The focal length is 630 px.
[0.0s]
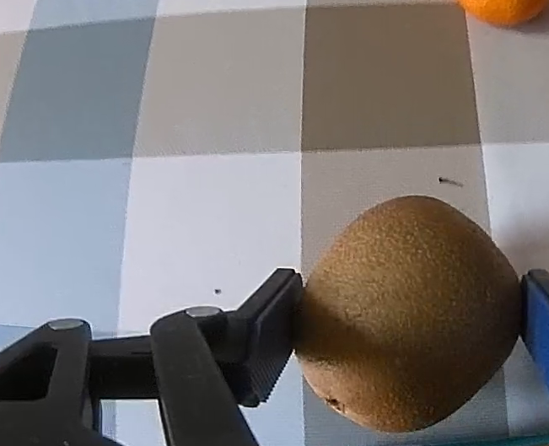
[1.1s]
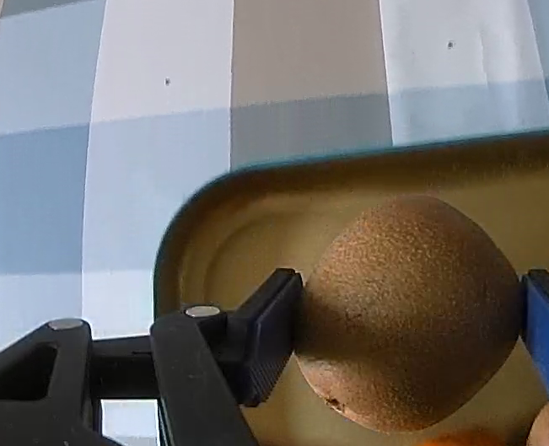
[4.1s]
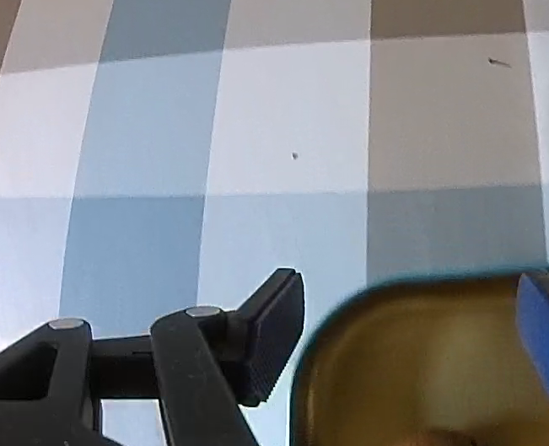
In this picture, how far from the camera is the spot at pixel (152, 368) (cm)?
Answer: 10.4 centimeters
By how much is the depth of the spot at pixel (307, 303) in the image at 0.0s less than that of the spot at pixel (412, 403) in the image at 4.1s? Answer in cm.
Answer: 6.1 centimeters
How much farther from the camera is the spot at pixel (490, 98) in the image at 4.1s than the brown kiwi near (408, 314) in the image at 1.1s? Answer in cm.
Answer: 9.6 centimeters
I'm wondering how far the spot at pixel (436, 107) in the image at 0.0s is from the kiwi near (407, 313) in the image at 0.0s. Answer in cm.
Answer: 11.2 centimeters
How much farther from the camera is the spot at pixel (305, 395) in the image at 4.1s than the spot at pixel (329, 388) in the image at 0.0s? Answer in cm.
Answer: 5.8 centimeters
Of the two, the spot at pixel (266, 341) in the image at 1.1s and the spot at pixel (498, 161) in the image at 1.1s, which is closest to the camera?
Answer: The spot at pixel (266, 341) in the image at 1.1s
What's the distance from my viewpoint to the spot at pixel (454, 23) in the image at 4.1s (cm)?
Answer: 23.7 centimeters
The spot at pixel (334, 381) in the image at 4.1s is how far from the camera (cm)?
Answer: 20.8 centimeters
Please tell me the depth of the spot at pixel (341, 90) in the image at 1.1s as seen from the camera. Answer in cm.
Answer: 24.5 centimeters
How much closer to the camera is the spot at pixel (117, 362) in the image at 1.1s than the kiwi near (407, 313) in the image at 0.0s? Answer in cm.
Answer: 2.6 centimeters
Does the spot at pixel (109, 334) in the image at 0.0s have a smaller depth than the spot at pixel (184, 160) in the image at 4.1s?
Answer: Yes
